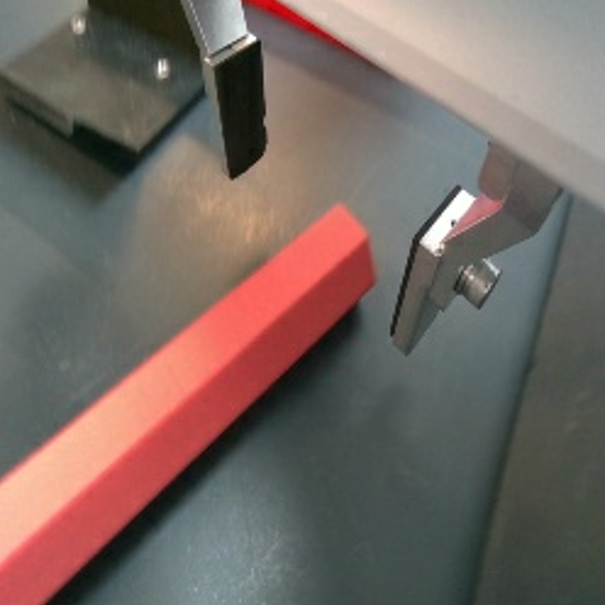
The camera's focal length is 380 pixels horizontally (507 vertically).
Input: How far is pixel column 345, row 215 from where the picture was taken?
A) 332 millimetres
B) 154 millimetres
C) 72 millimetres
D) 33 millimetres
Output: B
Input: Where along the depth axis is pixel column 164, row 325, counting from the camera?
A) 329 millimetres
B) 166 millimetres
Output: B
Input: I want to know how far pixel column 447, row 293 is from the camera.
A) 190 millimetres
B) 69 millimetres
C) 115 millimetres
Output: C
